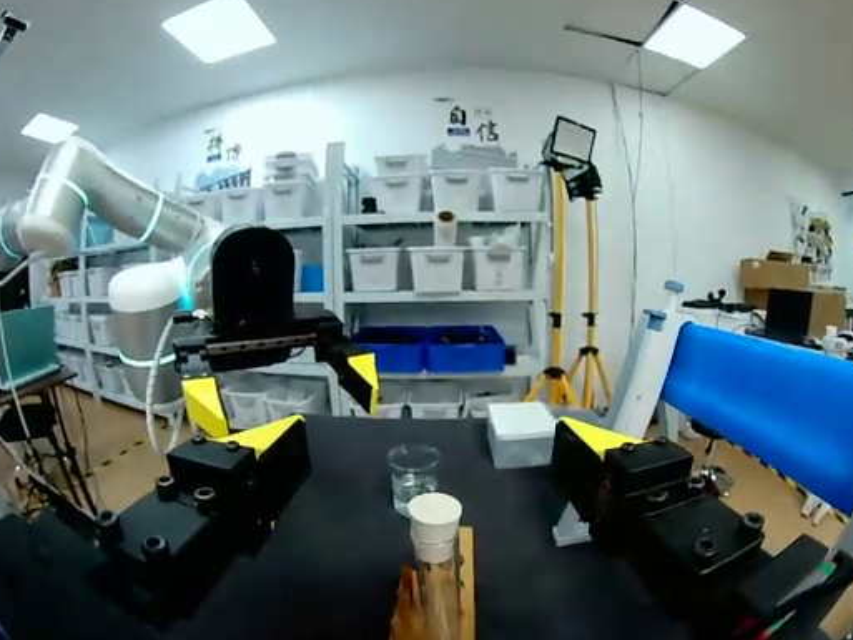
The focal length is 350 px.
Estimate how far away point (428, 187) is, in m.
2.03
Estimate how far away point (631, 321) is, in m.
2.32
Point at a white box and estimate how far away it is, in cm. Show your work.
Pixel: (371, 263)
Opposite edges: (351, 270), (396, 270)
Size in pixels = 396 - 351 = 45 px
Physical size: about 24.5 cm
Distance from the camera = focal length * physical size / size in pixels = 350 * 24.5 / 45 = 190.6 cm
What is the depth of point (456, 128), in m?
2.28
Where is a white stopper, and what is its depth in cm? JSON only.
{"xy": [434, 551], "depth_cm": 11.8}
